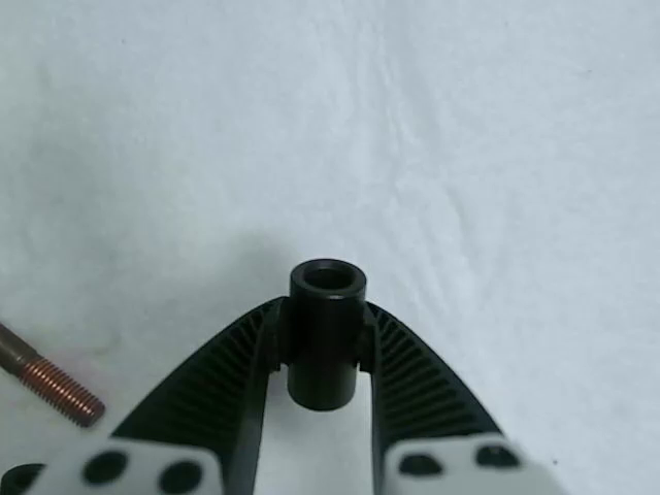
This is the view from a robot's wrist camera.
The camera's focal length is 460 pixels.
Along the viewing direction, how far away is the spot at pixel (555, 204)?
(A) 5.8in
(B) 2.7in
(A) 5.8in
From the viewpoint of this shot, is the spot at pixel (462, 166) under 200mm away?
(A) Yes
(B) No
(A) Yes
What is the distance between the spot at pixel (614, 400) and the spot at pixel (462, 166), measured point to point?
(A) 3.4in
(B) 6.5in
(A) 3.4in
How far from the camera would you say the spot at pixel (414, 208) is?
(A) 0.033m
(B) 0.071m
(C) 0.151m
(C) 0.151m
